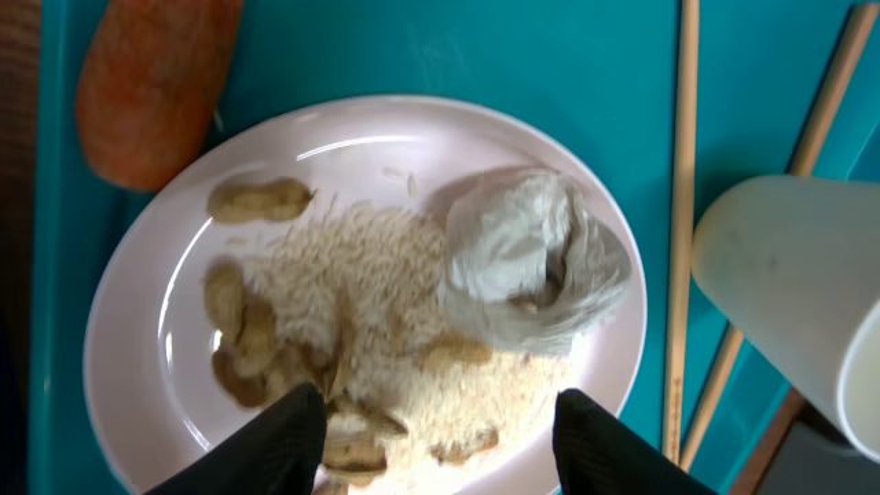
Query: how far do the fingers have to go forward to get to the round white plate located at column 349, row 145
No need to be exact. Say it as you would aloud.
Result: Six centimetres
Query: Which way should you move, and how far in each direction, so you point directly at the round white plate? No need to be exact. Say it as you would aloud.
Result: Left: three centimetres and up: four centimetres
